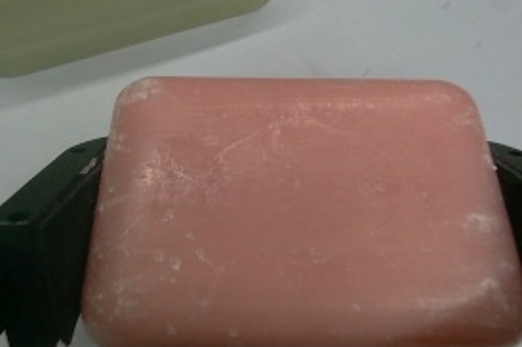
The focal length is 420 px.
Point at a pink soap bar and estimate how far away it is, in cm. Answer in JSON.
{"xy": [301, 231], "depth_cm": 7.0}
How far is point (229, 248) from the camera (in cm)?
6.9
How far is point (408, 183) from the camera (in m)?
0.074
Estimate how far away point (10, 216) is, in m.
0.063
